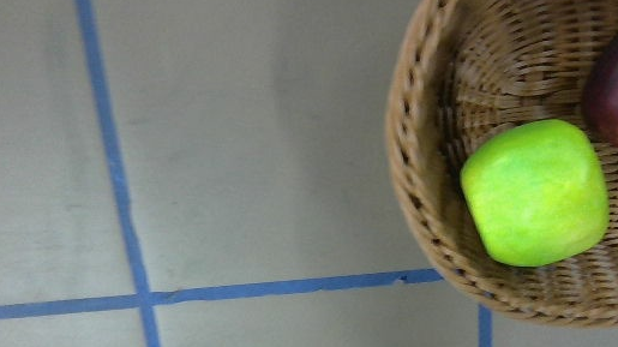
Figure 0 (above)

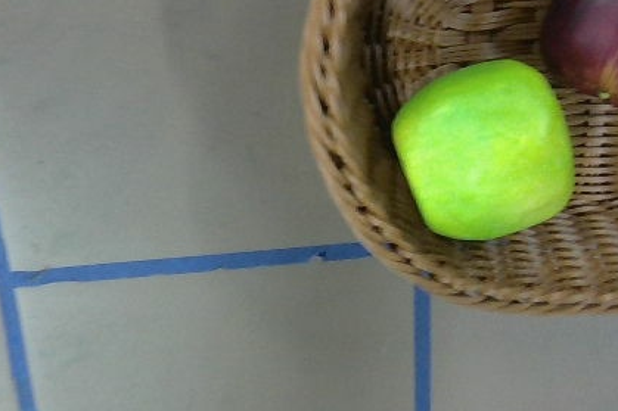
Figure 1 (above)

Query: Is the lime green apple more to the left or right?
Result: right
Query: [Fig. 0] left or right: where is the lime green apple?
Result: right
